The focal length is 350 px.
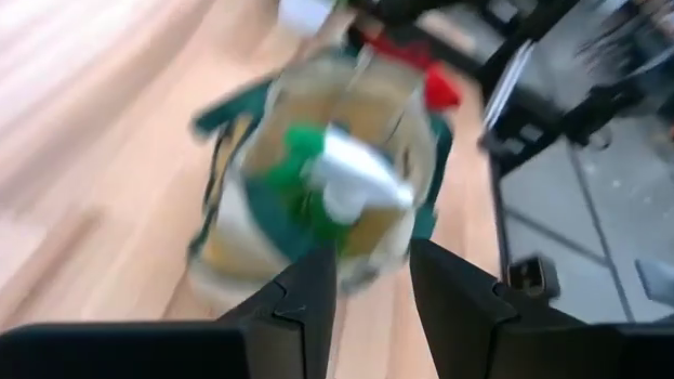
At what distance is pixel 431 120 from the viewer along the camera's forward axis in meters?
0.263

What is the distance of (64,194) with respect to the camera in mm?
265

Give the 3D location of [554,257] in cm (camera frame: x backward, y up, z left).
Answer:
(-191.9, -37.9, -121.9)

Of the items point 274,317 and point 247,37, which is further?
point 247,37

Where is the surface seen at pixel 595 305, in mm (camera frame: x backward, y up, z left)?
(-1845, -632, -1405)

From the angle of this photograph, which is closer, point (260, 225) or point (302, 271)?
point (302, 271)

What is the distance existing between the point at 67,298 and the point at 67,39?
0.824 ft

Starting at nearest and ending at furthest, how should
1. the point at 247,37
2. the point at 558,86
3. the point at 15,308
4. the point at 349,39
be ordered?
the point at 15,308 → the point at 247,37 → the point at 349,39 → the point at 558,86

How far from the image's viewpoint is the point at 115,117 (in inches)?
12.46

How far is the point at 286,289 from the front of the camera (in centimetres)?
7.2

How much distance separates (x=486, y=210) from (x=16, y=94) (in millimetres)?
513

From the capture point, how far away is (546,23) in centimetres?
58.3

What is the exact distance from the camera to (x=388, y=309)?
0.337 meters

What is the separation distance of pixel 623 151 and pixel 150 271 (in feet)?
14.021

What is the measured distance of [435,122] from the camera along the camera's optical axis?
0.265 meters

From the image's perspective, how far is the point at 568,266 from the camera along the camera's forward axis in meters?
1.927

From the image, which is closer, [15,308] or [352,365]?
[15,308]

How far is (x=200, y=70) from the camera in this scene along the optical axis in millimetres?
392

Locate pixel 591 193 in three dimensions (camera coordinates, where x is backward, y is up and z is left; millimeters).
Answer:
(-2536, -28, -1886)

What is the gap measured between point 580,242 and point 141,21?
2.503 meters

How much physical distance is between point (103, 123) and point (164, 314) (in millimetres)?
177

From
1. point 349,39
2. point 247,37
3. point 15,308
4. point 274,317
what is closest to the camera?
point 274,317

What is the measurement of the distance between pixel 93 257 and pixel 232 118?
160mm
